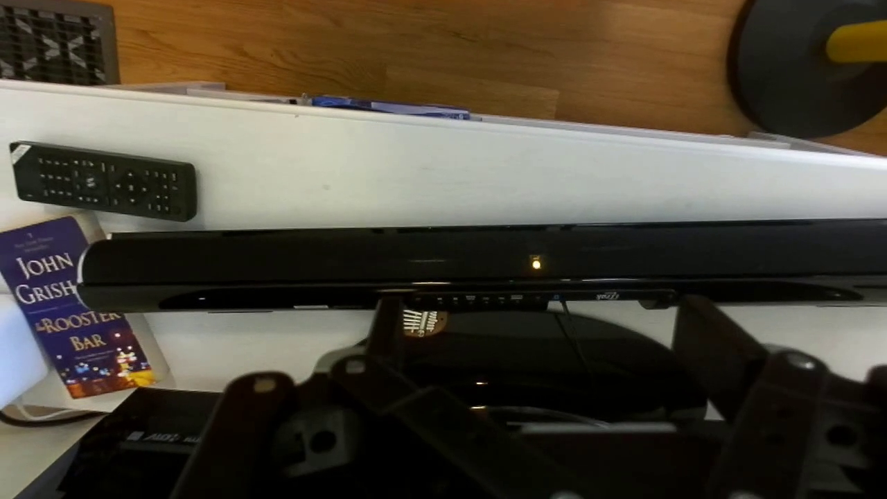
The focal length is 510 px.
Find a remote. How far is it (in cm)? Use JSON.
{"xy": [104, 181], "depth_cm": 47.7}
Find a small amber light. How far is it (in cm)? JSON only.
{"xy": [537, 263], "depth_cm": 43.0}
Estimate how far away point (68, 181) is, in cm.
47.7
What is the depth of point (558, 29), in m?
1.002
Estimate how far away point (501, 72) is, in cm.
103.9
